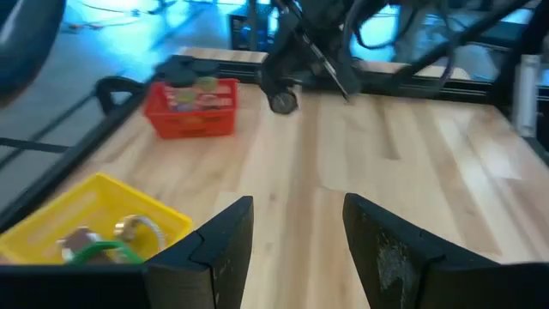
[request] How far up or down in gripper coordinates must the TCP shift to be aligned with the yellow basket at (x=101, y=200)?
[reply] 0.111 m down
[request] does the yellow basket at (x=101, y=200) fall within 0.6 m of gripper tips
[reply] Yes
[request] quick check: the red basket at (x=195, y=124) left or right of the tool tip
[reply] Left
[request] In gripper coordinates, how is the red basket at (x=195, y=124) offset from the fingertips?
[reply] 0.144 m left, 0.049 m down and 0.348 m forward
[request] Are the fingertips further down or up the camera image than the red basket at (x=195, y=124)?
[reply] Down
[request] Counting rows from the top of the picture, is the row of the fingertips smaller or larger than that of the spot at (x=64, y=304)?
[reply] Smaller
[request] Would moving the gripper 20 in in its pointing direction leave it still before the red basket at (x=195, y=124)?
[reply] No
